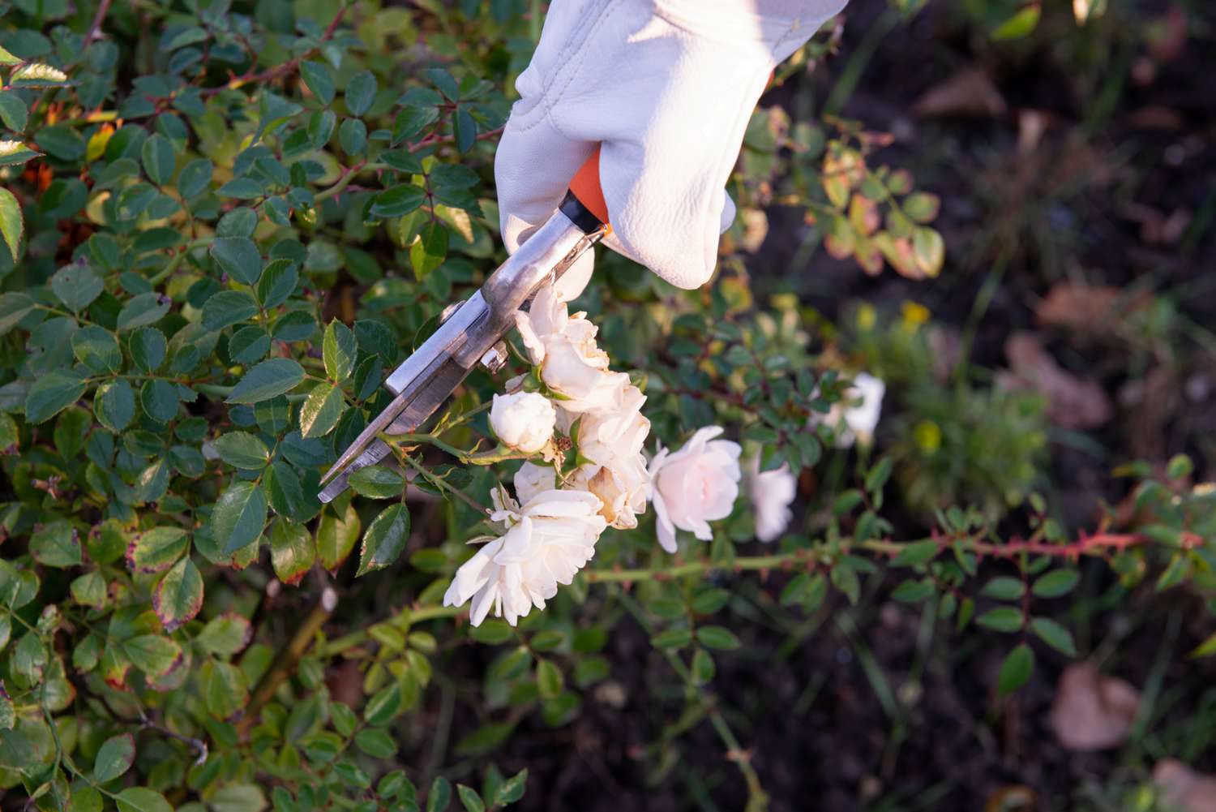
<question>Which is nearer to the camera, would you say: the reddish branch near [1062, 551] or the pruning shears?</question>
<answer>the pruning shears</answer>
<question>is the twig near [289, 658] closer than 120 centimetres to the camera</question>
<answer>yes</answer>
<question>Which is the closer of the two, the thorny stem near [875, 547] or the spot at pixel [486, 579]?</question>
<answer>the spot at pixel [486, 579]</answer>
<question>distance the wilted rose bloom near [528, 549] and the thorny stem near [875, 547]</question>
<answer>about 19.3 centimetres</answer>
